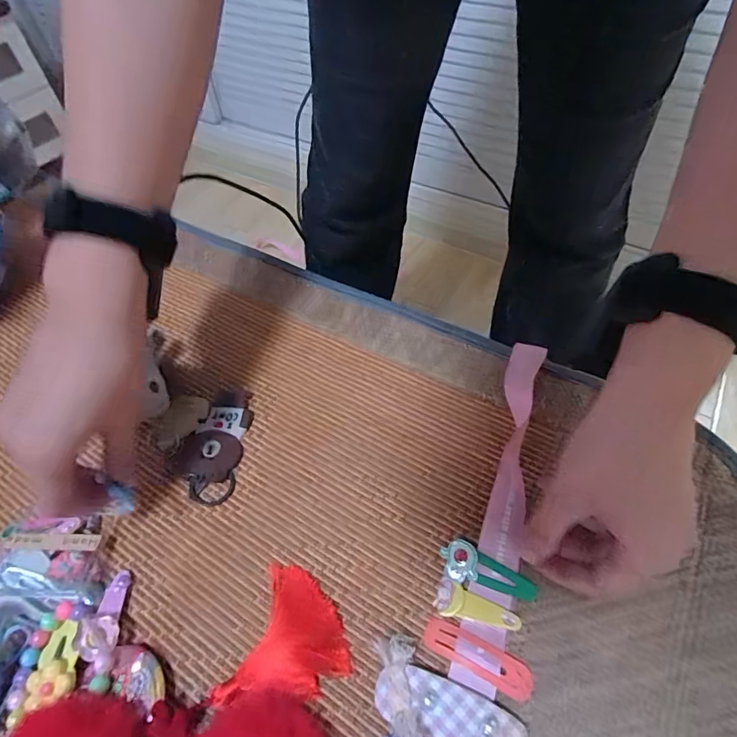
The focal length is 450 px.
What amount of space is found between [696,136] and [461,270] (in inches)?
35.22

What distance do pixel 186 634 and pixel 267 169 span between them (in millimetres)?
603

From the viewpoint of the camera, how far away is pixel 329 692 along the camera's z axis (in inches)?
9.65

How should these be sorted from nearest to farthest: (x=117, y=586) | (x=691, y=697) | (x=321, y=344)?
(x=691, y=697)
(x=117, y=586)
(x=321, y=344)

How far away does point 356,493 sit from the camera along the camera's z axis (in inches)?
12.07

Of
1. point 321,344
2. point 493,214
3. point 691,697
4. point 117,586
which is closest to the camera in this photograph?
point 691,697

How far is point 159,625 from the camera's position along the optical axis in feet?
0.885

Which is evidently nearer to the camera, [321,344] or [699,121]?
[699,121]

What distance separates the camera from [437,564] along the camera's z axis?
274 millimetres

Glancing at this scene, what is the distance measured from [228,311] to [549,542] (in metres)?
0.315

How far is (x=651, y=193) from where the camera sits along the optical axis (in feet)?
2.376

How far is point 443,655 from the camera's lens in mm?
246

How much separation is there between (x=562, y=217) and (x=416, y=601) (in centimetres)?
47.4

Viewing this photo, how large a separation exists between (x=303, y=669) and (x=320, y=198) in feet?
1.730

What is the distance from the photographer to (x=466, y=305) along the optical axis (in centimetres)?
109.1

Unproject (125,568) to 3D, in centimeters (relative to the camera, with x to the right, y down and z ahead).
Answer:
(-15.5, 12.7, 28.9)

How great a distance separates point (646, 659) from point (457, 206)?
3.431 feet

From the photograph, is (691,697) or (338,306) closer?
(691,697)

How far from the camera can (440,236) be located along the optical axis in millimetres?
1119

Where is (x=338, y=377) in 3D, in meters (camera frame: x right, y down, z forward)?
(-0.023, 0.007, 0.360)

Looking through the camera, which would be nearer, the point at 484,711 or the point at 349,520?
the point at 484,711

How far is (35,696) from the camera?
0.241 m

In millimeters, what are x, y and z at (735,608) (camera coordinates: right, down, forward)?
(196, 128, 243)
